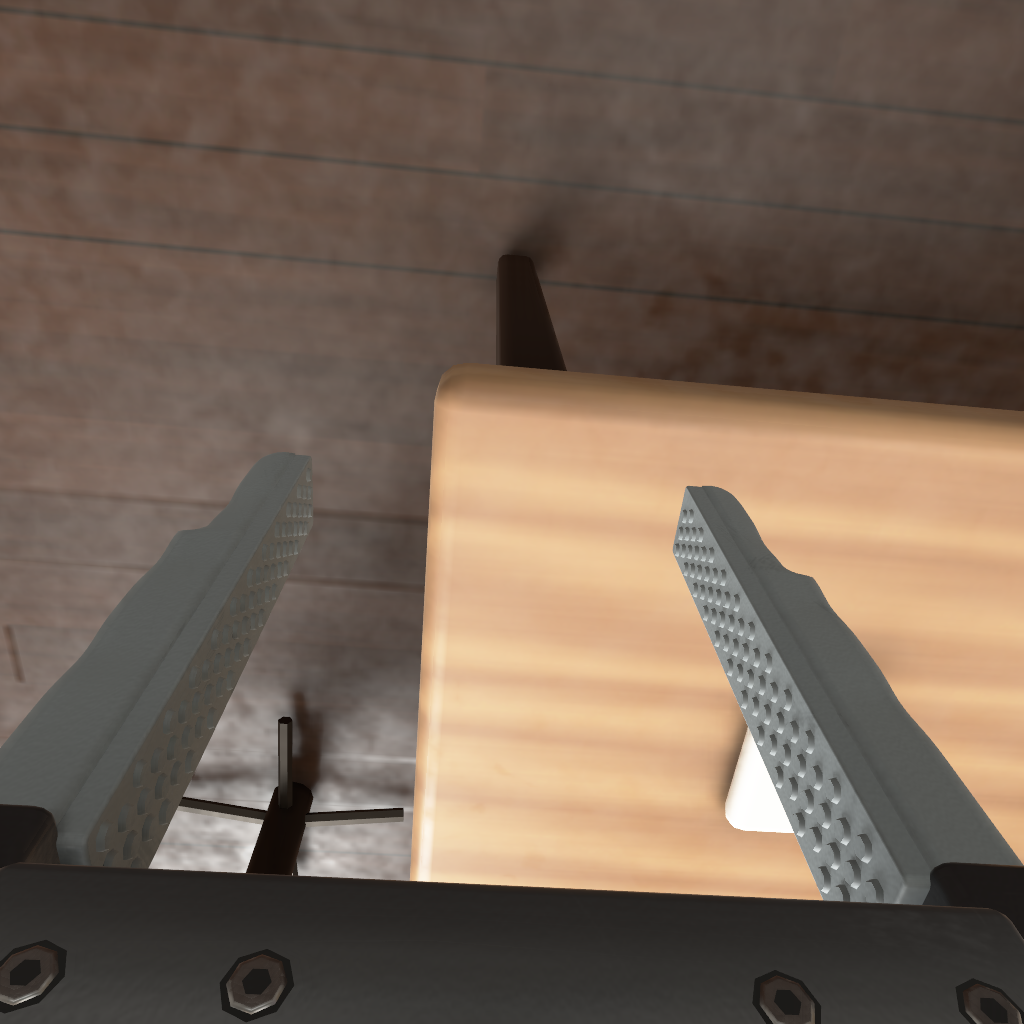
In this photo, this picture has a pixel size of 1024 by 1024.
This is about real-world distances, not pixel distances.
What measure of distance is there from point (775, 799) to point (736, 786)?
22 millimetres

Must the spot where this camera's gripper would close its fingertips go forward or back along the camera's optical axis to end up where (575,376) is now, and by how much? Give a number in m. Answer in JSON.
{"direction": "forward", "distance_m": 0.210}

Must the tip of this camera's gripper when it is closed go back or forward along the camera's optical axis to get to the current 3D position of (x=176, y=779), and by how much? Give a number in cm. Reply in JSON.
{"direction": "back", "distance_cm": 7.4}

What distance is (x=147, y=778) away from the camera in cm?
8.5

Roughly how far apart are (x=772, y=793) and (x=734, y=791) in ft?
0.07

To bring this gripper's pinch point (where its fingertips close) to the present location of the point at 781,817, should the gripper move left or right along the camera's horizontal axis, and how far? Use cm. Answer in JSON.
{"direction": "right", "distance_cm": 16.2}

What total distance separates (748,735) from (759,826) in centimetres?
6.3

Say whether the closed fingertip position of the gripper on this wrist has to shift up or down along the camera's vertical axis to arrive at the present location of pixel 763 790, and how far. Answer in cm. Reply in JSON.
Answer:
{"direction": "down", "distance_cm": 16.3}

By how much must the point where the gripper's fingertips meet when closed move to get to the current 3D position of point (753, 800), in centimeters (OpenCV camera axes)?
(14.4, 17.0, 27.4)

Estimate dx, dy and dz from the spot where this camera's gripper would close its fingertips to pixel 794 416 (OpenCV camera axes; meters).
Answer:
(0.140, -0.045, 0.199)

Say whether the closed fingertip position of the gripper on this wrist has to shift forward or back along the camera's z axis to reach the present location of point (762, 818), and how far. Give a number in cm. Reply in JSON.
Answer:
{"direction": "forward", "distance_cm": 28.0}

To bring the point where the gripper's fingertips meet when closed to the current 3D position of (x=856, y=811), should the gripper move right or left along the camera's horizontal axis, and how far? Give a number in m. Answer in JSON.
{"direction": "right", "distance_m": 0.043}

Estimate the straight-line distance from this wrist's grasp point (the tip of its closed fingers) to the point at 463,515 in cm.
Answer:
21.4

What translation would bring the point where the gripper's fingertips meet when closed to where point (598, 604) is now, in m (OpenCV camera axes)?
(0.049, 0.051, 0.238)

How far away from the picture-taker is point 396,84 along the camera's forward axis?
3.148 ft

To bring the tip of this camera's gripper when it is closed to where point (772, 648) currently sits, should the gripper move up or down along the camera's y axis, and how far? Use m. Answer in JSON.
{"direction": "down", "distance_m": 0.022}

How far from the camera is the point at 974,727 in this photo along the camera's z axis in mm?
449

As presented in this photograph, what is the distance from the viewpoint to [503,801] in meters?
0.47

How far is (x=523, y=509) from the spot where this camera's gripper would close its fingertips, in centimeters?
21.2

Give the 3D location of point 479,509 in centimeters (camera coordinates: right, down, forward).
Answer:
(-1.6, -0.1, 38.0)
